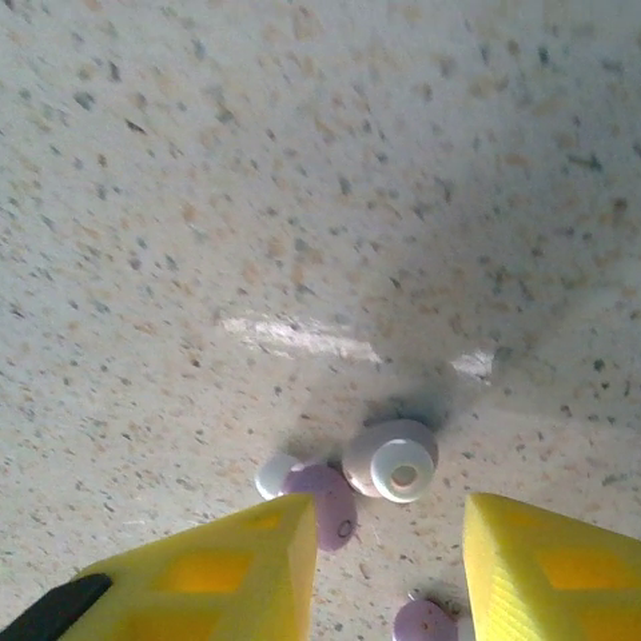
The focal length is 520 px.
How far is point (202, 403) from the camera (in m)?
0.133
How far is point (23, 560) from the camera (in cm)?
19.9
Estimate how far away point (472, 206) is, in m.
0.092
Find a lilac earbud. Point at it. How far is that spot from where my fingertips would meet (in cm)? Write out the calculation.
Where the fingertips would meet: pixel (389, 520), depth ≈ 9.3 cm
Lilac earbud: pixel (321, 481), depth ≈ 12.2 cm
Forward = object depth - fingertip depth = 12.2 - 9.3 = 2.9 cm
Right of the fingertips ≈ -1.5 cm
Down from the fingertips ≈ 0.2 cm
Straight-line distance = sqrt(forward^2 + right^2 + down^2) = sqrt(2.9^2 + (-1.5)^2 + 0.2^2) = 3.3 cm
